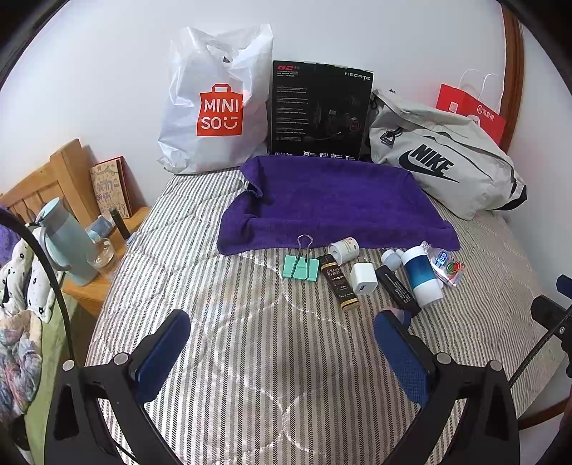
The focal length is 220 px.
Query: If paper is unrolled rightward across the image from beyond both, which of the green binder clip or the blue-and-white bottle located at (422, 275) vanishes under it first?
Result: The green binder clip
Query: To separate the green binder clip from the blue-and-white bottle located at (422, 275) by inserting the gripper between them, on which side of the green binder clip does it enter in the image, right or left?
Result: Right
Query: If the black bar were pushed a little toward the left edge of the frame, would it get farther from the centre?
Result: No
